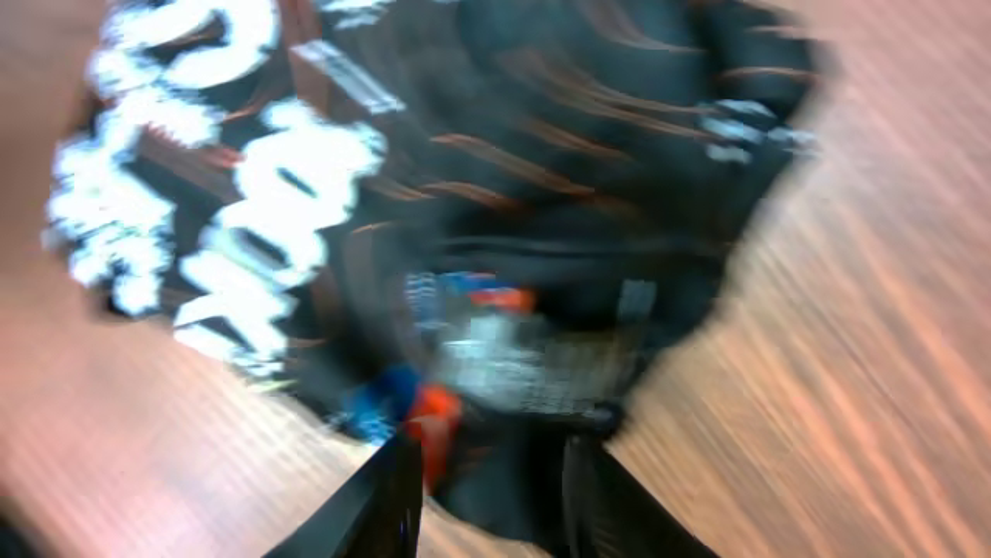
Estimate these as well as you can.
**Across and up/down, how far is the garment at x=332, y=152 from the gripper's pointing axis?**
Move 4.7 centimetres to the left and 4.3 centimetres up.

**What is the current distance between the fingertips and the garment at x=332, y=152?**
About 10.1 centimetres straight-line.

